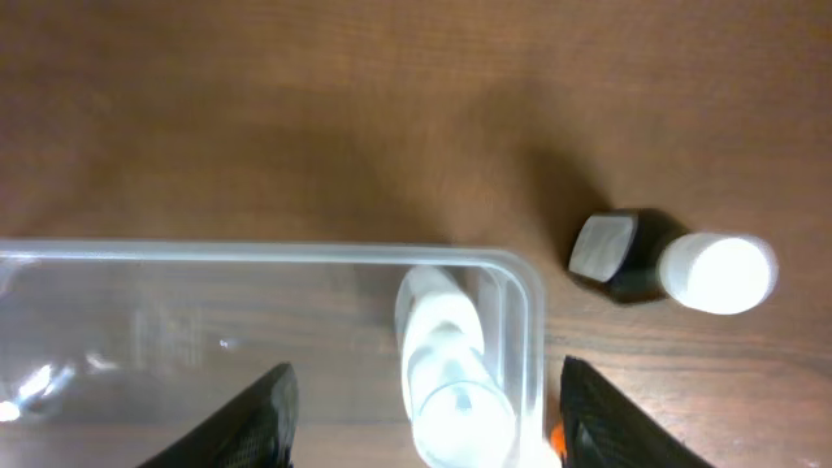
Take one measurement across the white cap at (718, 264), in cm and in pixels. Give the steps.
True size: about 2.9 cm
Edges: (714, 312), (721, 234)
Apparent size = sqrt((721 - 714)^2 + (312 - 234)^2) = 78 px
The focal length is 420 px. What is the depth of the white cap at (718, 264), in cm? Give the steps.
Depth = focal length * true size / apparent size = 420 * 2.9 / 78 = 15.6 cm
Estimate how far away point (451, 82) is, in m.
0.260
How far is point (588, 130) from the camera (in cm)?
26.4
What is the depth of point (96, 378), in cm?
26.1
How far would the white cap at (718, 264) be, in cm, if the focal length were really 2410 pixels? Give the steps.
Depth = focal length * true size / apparent size = 2410 * 2.9 / 78 = 89.6 cm
